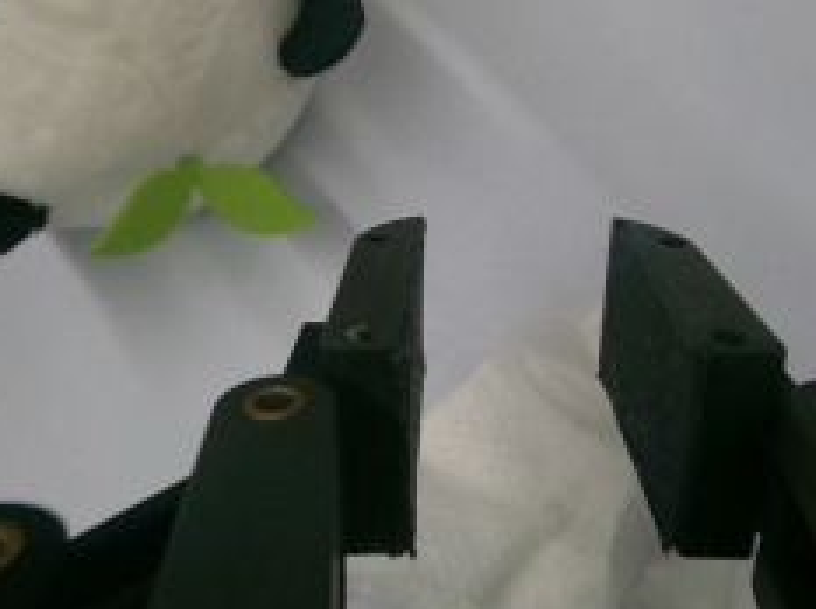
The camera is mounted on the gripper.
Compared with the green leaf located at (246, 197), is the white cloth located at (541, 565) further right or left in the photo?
right
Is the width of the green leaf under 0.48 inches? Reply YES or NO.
NO
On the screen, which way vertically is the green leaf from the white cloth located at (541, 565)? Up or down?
up
